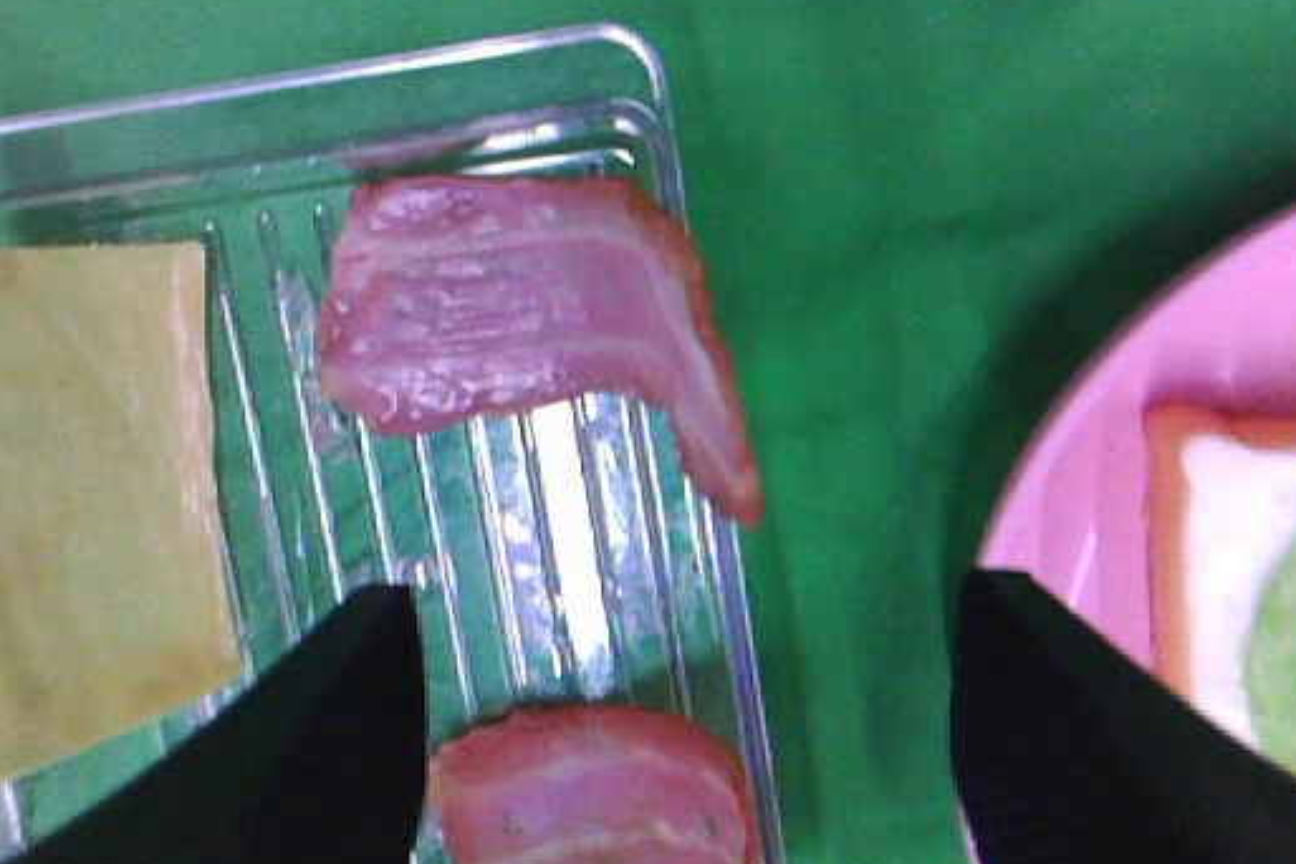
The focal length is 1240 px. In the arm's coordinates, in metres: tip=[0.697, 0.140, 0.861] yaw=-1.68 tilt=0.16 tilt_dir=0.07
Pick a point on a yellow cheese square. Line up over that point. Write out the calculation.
Yellow cheese square: pixel (54, 605)
Going straight down, the gripper lands at: (683, 461)
Error right in the picture: about -0.110 m
Error up in the picture: about -0.037 m
Picture right, in the arm's axes = (cos(yaw), sin(yaw)) = (cos(-1.68), sin(-1.68)) = (-0.109, -0.994)
Picture up, in the arm's axes = (-sin(yaw), cos(yaw)) = (0.994, -0.109)
Move = error right * picture right + error up * picture up = -0.110 * (-0.109, -0.994) + (-0.037) * (0.994, -0.109) = (-0.025, 0.113) m
Target = tip + move = (0.697, 0.140) + (-0.025, 0.113) = (0.672, 0.253) m
Length of the move = sqrt((-0.025)^2 + 0.113^2) = 0.116 m
Lined up before moving (within 0.02 m)? 0.116 >= 0.02, so no
